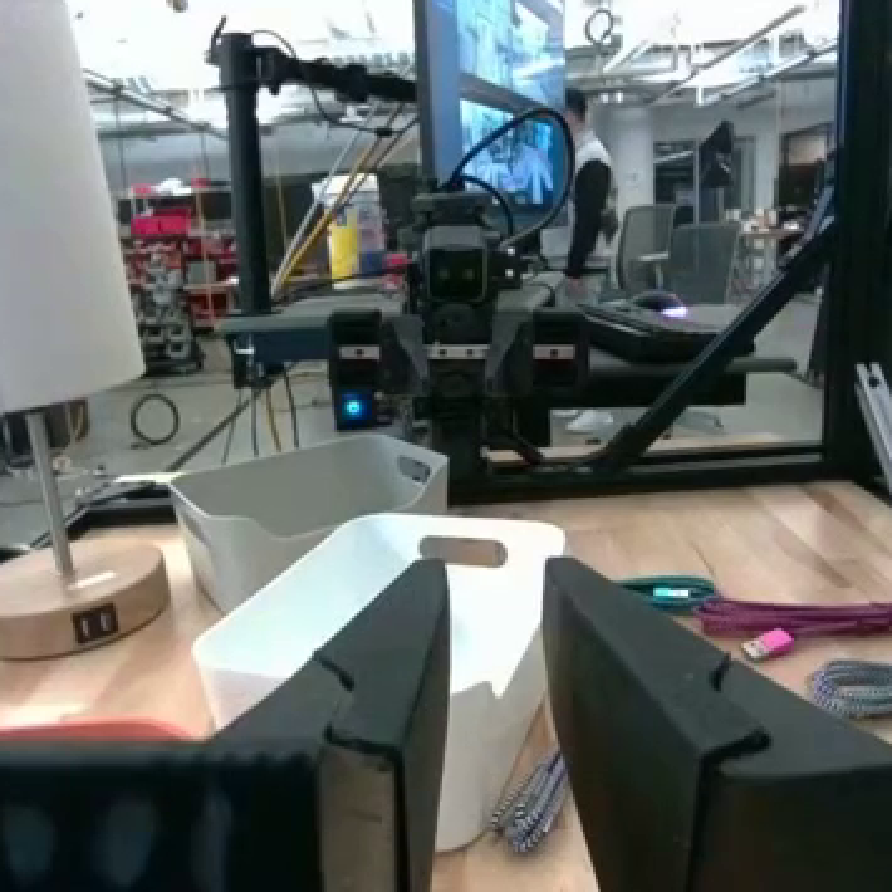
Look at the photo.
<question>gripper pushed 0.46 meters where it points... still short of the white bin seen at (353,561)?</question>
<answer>No.</answer>
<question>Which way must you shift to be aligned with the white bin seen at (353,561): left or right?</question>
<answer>Left.</answer>
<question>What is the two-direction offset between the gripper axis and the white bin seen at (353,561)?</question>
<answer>Left by 0.051 meters, down by 0.172 meters.</answer>
